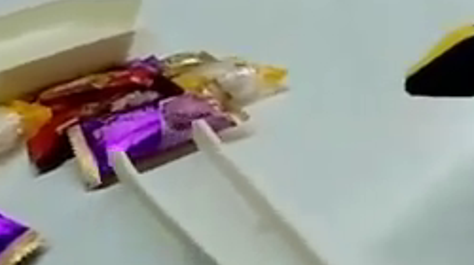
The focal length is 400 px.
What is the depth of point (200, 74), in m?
0.25
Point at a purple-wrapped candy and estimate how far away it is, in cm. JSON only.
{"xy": [146, 131], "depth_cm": 19.0}
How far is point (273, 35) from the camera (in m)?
0.37
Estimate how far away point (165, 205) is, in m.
0.16
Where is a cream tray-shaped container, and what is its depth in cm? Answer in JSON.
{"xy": [6, 55], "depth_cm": 33.1}
